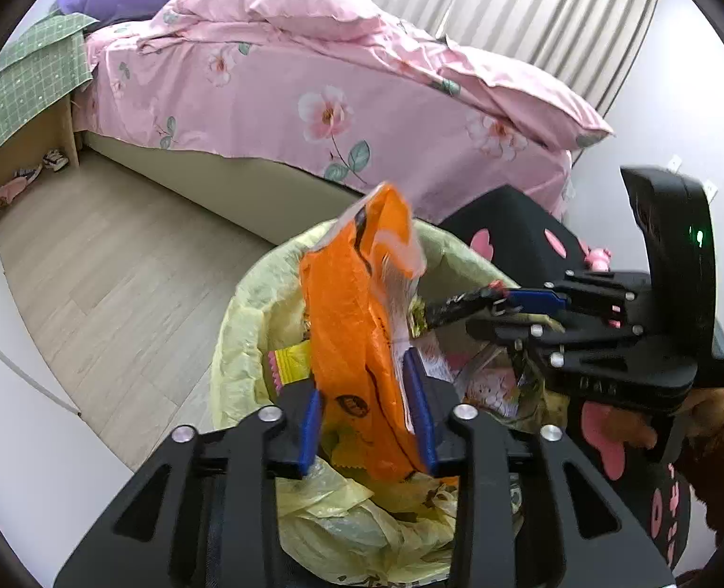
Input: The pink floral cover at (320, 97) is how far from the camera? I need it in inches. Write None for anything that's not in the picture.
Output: 18.0 inches
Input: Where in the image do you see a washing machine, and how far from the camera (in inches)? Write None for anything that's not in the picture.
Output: None
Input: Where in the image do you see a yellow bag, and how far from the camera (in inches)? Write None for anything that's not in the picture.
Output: (244, 319), 4.9 inches
